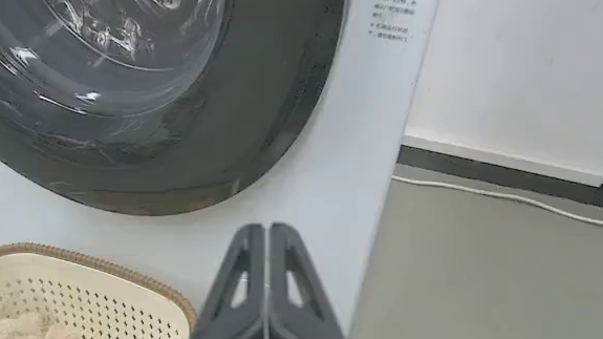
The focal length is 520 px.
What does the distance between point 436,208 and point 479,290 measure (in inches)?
8.02

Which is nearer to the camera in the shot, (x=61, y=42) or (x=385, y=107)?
(x=385, y=107)

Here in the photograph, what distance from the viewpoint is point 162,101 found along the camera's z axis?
1.667 ft

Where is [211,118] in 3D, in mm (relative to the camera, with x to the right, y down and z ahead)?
(-78, -45, 444)

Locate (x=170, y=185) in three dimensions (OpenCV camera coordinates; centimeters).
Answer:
(-12.5, 1.4, 48.7)

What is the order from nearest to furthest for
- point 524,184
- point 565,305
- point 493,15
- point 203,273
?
point 203,273, point 565,305, point 493,15, point 524,184

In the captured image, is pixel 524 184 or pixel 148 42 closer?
pixel 148 42

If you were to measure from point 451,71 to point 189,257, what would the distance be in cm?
61.1

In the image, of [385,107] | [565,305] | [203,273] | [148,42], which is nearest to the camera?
[385,107]

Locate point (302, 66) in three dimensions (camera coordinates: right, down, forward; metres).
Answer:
(0.000, -0.075, 0.387)

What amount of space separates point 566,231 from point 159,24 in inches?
32.16

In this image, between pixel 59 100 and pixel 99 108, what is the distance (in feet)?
0.14

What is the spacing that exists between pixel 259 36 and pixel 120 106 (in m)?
0.21

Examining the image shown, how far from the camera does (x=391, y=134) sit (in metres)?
0.45

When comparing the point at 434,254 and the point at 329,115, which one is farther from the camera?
the point at 434,254

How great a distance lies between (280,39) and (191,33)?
0.13 metres

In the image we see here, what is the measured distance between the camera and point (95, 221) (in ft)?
2.01

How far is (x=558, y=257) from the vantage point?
908mm

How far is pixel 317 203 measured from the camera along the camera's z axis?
50.7cm

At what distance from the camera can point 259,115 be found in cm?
42.2

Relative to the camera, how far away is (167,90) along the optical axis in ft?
1.66

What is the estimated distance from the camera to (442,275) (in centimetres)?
84.7

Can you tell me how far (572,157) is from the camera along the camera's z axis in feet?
3.27
